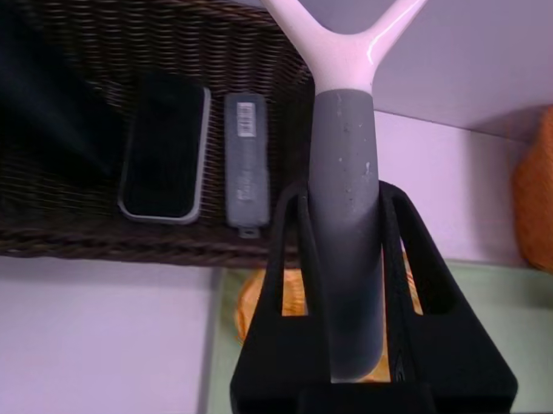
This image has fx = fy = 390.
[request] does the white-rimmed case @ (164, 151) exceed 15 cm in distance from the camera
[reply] Yes.
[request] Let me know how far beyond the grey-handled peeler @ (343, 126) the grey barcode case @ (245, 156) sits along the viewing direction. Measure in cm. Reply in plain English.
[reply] It's 24.1 cm deeper.
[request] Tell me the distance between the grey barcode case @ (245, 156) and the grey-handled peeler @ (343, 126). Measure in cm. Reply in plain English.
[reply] The distance is about 24.6 cm.
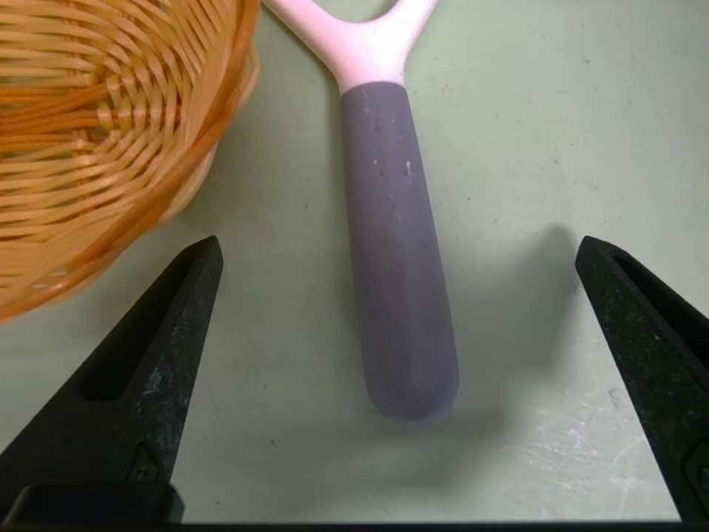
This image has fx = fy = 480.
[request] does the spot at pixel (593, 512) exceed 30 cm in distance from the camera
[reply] No.
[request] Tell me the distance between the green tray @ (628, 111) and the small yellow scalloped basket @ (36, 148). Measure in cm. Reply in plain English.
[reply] The distance is about 15.9 cm.
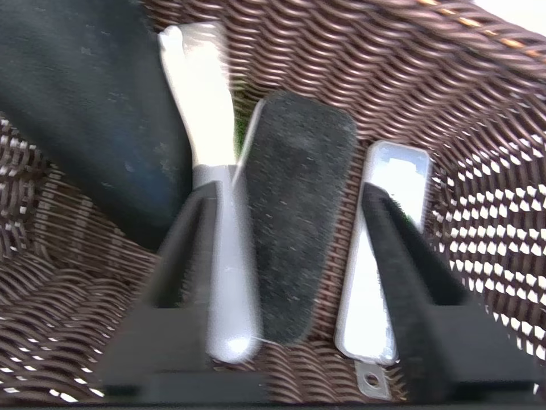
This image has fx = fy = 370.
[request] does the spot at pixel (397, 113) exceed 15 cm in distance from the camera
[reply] Yes.
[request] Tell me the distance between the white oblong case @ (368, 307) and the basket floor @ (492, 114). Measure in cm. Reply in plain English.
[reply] The distance is about 12.3 cm.
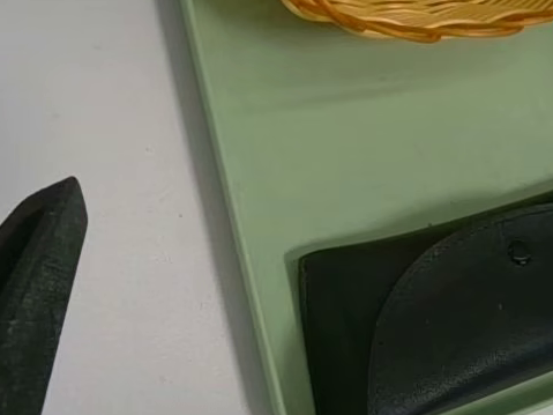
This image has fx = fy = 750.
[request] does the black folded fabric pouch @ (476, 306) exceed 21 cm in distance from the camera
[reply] Yes.
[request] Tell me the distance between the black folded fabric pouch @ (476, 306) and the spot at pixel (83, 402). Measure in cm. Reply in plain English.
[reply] The distance is about 14.7 cm.
